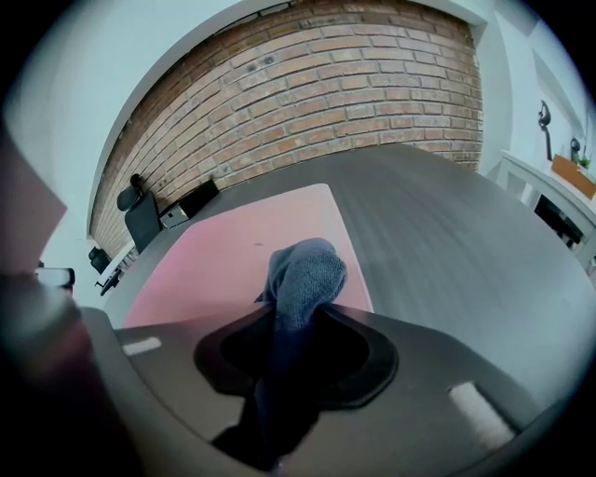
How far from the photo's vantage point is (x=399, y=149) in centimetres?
38.9

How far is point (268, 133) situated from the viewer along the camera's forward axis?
0.502m

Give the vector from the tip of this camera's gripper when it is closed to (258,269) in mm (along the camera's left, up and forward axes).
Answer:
(42, 9, 59)

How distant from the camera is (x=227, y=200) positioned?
475 millimetres

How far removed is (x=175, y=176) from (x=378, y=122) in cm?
104.6

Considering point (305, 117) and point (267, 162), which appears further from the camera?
point (267, 162)

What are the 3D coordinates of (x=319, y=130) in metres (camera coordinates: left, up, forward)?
(-0.087, 0.410, 0.487)

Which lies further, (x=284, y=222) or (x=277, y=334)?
(x=284, y=222)

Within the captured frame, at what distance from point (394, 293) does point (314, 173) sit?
14.58 inches

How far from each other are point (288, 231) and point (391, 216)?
14.6cm

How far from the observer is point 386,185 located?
0.749ft

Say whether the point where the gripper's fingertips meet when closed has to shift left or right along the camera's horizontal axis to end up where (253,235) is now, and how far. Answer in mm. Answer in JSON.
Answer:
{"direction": "left", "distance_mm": 68}

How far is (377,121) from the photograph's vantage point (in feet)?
1.433

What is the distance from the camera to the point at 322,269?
0.095m

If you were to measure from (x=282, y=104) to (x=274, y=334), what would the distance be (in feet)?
2.183

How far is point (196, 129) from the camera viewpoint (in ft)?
1.550

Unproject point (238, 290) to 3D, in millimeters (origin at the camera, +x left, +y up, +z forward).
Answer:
(68, -66, 149)

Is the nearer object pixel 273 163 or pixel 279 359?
pixel 279 359

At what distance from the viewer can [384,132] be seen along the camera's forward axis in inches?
18.11

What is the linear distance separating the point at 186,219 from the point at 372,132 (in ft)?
2.759

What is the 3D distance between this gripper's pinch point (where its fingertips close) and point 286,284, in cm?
2.0

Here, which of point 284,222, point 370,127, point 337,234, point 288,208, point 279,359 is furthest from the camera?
point 370,127

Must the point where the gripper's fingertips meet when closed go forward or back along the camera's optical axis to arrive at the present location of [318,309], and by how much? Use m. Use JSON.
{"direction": "back", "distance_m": 0.020}

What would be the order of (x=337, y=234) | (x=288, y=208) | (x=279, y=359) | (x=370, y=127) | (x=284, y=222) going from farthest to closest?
(x=370, y=127) > (x=288, y=208) > (x=284, y=222) > (x=337, y=234) > (x=279, y=359)

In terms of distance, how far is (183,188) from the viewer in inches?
26.20

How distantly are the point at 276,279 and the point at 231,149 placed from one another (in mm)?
663

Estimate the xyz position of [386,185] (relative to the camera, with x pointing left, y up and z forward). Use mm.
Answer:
(-164, 88, 227)
